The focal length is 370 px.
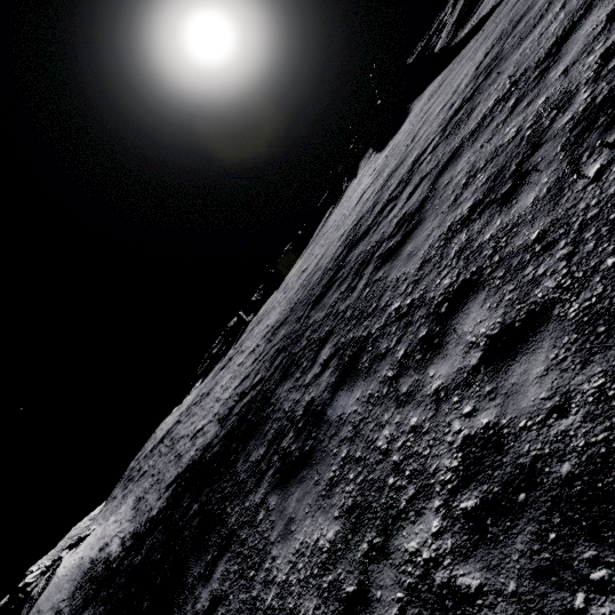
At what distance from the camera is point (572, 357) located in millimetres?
2141

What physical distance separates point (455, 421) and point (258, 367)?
11255mm

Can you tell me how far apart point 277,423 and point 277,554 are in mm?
3247

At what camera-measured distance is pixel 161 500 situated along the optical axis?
1482cm

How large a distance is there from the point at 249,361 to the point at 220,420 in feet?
10.8

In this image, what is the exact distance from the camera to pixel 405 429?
3303 millimetres

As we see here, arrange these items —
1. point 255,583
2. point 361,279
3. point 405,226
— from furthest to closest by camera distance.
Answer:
point 361,279, point 405,226, point 255,583

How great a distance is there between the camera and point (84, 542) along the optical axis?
72.6ft

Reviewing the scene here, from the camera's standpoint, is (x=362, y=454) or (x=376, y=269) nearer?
(x=362, y=454)

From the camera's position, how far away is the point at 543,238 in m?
2.97

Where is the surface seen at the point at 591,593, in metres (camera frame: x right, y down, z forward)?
(1.18, 1.19, 1.44)

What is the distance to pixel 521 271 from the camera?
2995 millimetres

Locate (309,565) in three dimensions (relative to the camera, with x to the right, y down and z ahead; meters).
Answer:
(0.02, 2.60, 3.55)

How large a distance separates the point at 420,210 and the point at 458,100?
13.7ft

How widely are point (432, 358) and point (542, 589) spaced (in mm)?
2074

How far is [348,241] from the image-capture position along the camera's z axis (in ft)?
38.5

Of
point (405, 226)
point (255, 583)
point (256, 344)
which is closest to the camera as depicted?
point (255, 583)

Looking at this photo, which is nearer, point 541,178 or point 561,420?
point 561,420

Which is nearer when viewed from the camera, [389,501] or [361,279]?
[389,501]

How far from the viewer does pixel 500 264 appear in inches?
131

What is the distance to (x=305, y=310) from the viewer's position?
38.2ft

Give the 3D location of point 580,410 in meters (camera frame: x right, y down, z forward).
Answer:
(1.46, 0.56, 1.92)

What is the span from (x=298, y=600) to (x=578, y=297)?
356cm
